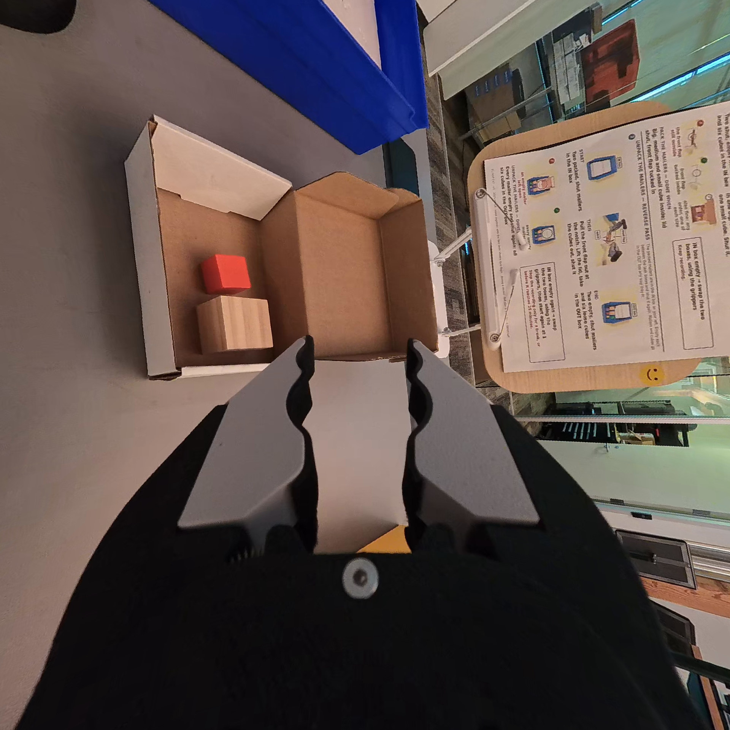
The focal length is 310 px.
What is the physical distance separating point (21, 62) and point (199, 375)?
205 mm

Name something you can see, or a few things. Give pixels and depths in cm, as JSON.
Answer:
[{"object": "grey table", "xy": [71, 276], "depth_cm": 18.6}, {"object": "red cube", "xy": [226, 273], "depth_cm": 23.5}, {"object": "open mailer box", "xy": [221, 221], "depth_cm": 26.2}, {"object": "wooden cube", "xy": [235, 324], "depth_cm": 22.4}, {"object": "blue bin", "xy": [316, 63], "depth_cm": 28.5}, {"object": "printed instruction sheet", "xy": [600, 245], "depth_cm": 37.6}]

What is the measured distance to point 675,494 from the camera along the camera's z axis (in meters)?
3.130

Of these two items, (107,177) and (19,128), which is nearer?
(19,128)

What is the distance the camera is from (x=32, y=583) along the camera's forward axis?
163 mm

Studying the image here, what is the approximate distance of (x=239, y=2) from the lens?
23.2 cm

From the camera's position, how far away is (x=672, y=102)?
3831 millimetres

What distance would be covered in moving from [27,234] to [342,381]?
10.70 inches

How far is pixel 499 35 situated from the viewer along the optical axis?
254.9 centimetres

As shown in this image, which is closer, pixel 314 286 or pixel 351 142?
pixel 314 286

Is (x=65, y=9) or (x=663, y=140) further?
(x=663, y=140)

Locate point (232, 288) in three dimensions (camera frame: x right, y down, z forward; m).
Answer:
(-0.104, -0.060, 0.241)

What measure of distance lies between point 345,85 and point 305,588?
16.28 inches

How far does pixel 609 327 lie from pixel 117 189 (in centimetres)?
50.1

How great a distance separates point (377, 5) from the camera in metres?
0.397

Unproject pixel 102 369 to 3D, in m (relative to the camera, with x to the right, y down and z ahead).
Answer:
(-0.166, 0.003, 0.193)

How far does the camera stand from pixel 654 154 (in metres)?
0.358

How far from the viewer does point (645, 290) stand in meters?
0.363
